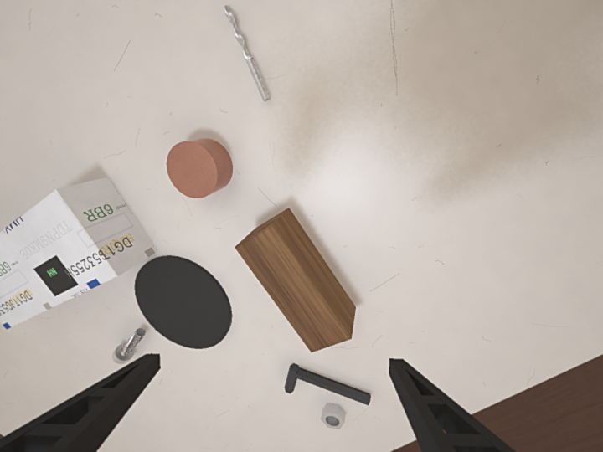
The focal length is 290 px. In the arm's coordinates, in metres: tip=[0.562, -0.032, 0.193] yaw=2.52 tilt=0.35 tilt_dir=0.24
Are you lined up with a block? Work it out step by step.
Block: at (299, 281)
Going straight down, the gripper lands at: (331, 229)
Gap right in the picture: about -0.014 m
Gap up in the picture: about -0.024 m
Picture right, in the arm's axes = (cos(yaw), sin(yaw)) = (cos(2.52), sin(2.52)) = (-0.813, 0.582)
Picture up, in the arm's axes = (-sin(yaw), cos(yaw)) = (-0.582, -0.813)
Move = gap right * picture right + gap up * picture up = -0.014 * (-0.813, 0.582) + (-0.024) * (-0.582, -0.813) = (0.025, 0.011) m
Target = tip + move = (0.562, -0.032) + (0.025, 0.011) = (0.587, -0.021) m
Distance to move = sqrt(0.025^2 + 0.011^2) = 0.027 m
Lined up (within 0.02 m)? 0.027 >= 0.02, so no
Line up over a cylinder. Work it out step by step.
Cylinder: at (199, 167)
Going straight down, the gripper lands at: (331, 229)
Gap right in the picture: about -0.087 m
Gap up in the picture: about 0.043 m
Picture right, in the arm's axes = (cos(yaw), sin(yaw)) = (cos(2.52), sin(2.52)) = (-0.813, 0.582)
Picture up, in the arm's axes = (-sin(yaw), cos(yaw)) = (-0.582, -0.813)
Move = gap right * picture right + gap up * picture up = -0.087 * (-0.813, 0.582) + 0.043 * (-0.582, -0.813) = (0.046, -0.086) m
Target = tip + move = (0.562, -0.032) + (0.046, -0.086) = (0.608, -0.118) m
Distance to move = sqrt(0.046^2 + (-0.086)^2) = 0.098 m
Lined up to begin with (within 0.02 m)? 0.098 >= 0.02, so no
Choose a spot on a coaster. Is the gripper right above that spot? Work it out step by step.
Coaster: at (183, 301)
Going straight down, the gripper lands at: (331, 229)
Gap right in the picture: about -0.133 m
Gap up in the picture: about -0.086 m
Picture right, in the arm's axes = (cos(yaw), sin(yaw)) = (cos(2.52), sin(2.52)) = (-0.813, 0.582)
Picture up, in the arm's axes = (-sin(yaw), cos(yaw)) = (-0.582, -0.813)
Move = gap right * picture right + gap up * picture up = -0.133 * (-0.813, 0.582) + (-0.086) * (-0.582, -0.813) = (0.158, -0.007) m
Target = tip + move = (0.562, -0.032) + (0.158, -0.007) = (0.720, -0.039) m
Distance to move = sqrt(0.158^2 + (-0.007)^2) = 0.158 m
Lined up (within 0.02 m)? 0.158 >= 0.02, so no
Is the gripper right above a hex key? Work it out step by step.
Hex key: at (324, 383)
Going straight down, the gripper lands at: (331, 229)
Gap right in the picture: about 0.002 m
Gap up in the picture: about -0.144 m
Picture right, in the arm's axes = (cos(yaw), sin(yaw)) = (cos(2.52), sin(2.52)) = (-0.813, 0.582)
Picture up, in the arm's axes = (-sin(yaw), cos(yaw)) = (-0.582, -0.813)
Move = gap right * picture right + gap up * picture up = 0.002 * (-0.813, 0.582) + (-0.144) * (-0.582, -0.813) = (0.082, 0.118) m
Target = tip + move = (0.562, -0.032) + (0.082, 0.118) = (0.644, 0.086) m
Distance to move = sqrt(0.082^2 + 0.118^2) = 0.144 m
Lined up (within 0.02 m)? 0.144 >= 0.02, so no
